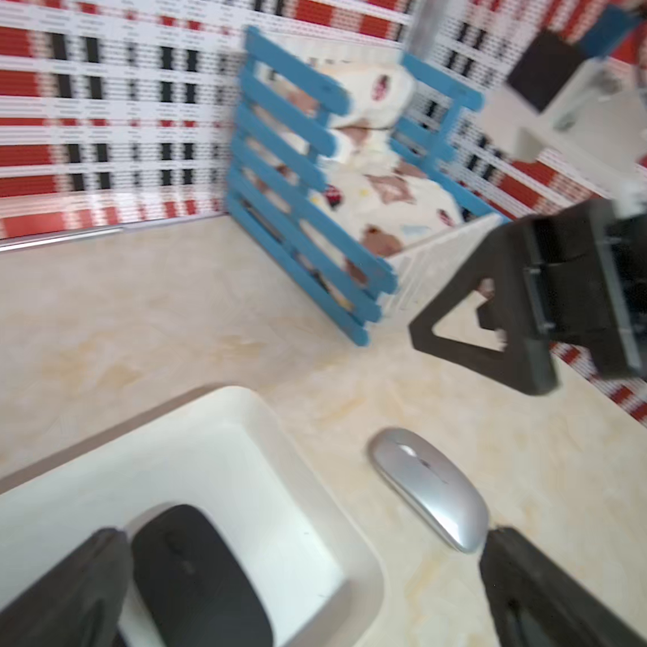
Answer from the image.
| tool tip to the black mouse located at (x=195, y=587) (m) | 0.176 |
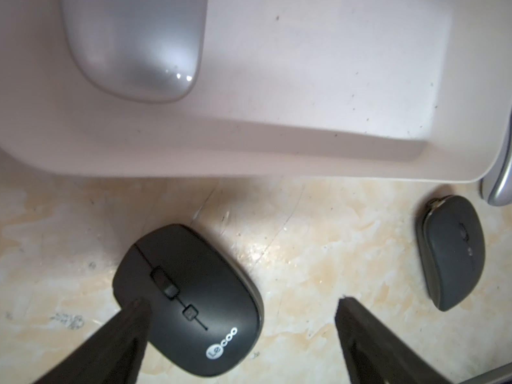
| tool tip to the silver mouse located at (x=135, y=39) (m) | 0.118 |
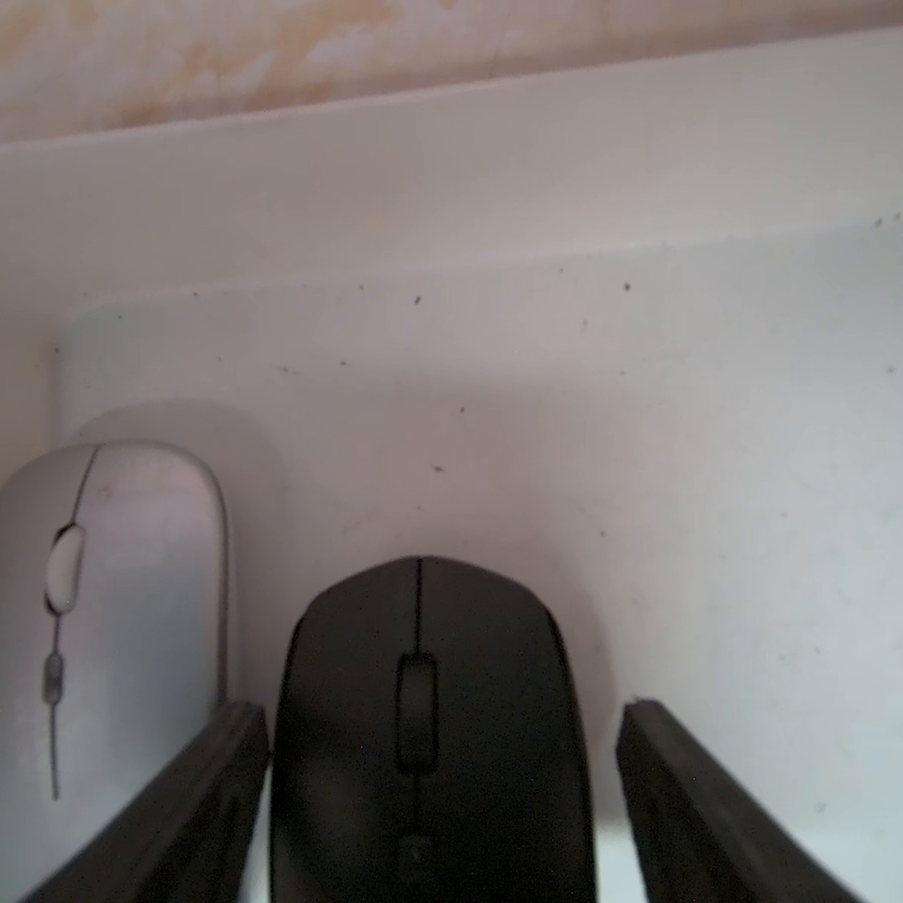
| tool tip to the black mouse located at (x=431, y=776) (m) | 0.012 |
